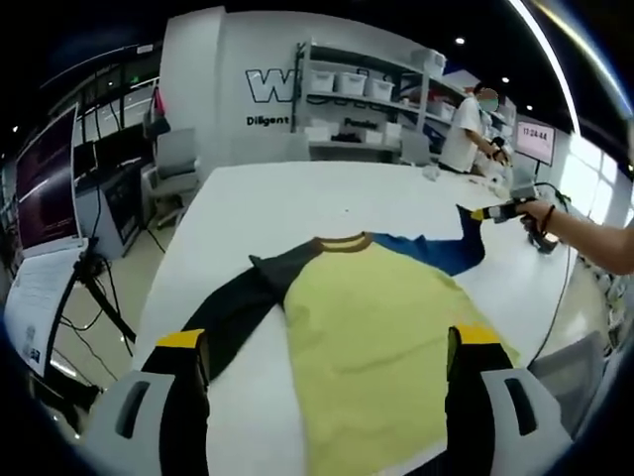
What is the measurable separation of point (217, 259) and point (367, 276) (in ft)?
0.971

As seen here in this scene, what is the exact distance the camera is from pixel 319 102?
7.587 ft

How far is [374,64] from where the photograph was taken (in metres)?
1.945

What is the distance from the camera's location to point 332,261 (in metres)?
0.400

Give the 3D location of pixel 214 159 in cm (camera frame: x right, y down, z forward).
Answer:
(-130.9, -96.5, 220.5)

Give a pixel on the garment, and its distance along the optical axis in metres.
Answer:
(386, 337), 0.269 metres

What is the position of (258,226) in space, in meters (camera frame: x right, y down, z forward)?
(-0.156, -0.029, 0.501)

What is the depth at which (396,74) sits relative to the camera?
7.412ft

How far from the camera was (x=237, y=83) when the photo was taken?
1.862m

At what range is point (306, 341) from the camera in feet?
0.852

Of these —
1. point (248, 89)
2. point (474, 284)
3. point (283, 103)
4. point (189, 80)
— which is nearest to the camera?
point (474, 284)

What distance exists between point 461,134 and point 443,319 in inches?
65.48

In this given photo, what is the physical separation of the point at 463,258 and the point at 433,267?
121mm

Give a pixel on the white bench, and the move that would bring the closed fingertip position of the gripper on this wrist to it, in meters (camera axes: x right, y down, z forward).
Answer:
(297, 203), offset (-0.069, -0.153, 0.493)

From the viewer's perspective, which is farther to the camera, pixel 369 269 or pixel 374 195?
pixel 374 195

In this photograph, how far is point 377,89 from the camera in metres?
1.880

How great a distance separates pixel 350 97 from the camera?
1.816m

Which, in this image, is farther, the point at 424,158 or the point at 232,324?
the point at 424,158

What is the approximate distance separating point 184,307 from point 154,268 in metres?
1.553
